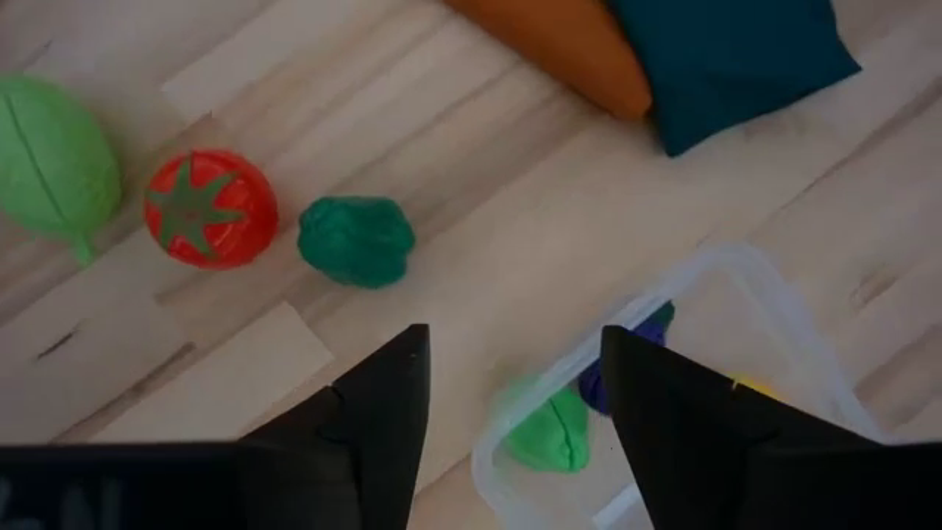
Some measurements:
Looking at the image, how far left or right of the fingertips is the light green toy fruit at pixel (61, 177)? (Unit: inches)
Left by 7.1 inches.

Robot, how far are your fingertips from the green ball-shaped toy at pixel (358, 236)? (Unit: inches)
Approx. 4.6 inches.

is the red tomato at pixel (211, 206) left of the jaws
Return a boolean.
True

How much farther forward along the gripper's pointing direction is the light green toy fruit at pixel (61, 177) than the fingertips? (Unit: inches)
Approx. 3.8 inches.

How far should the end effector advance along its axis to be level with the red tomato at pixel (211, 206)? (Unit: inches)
Approx. 3.9 inches.

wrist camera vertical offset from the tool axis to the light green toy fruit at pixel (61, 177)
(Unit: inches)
Up by 1.0 inches.

